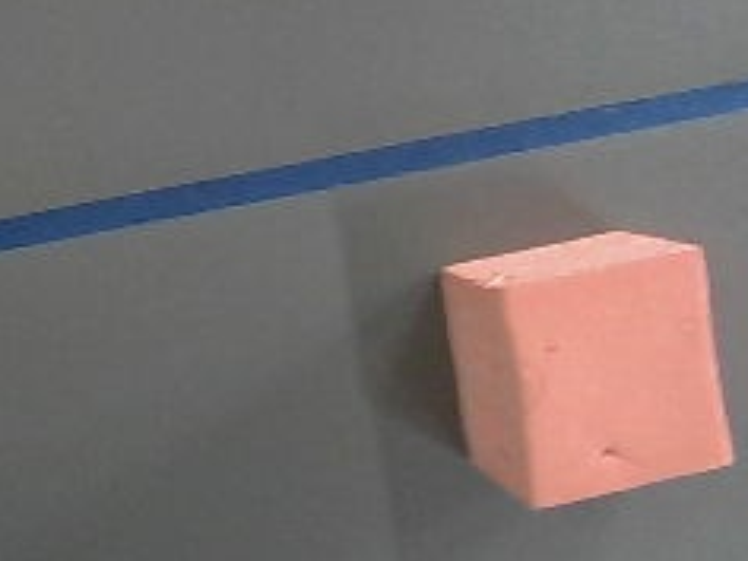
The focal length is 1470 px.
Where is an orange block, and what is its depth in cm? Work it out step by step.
Pixel: (584, 340)
Endpoints: (460, 393), (712, 342)
Apparent size = sqrt((712 - 460)**2 + (393 - 342)**2) = 257 px
Physical size ~ 7.6 cm
Depth = focal length * physical size / apparent size = 1470 * 7.6 / 257 = 43.5 cm
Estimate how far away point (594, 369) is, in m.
0.400
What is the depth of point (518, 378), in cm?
40.0
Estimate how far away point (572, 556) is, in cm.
46.3
